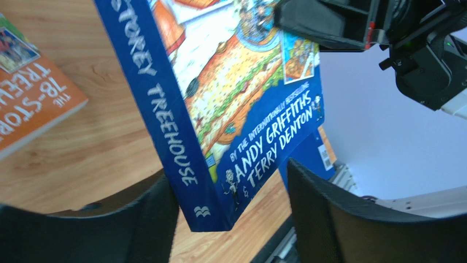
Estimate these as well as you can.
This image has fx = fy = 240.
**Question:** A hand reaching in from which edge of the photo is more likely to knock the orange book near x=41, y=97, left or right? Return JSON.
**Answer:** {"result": "left"}

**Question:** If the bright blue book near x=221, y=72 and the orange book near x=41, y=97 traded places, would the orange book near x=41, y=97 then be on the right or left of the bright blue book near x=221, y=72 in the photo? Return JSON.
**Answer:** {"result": "right"}

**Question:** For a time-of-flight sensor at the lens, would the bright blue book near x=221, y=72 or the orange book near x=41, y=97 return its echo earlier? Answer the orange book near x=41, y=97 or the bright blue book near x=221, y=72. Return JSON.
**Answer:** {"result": "the bright blue book"}

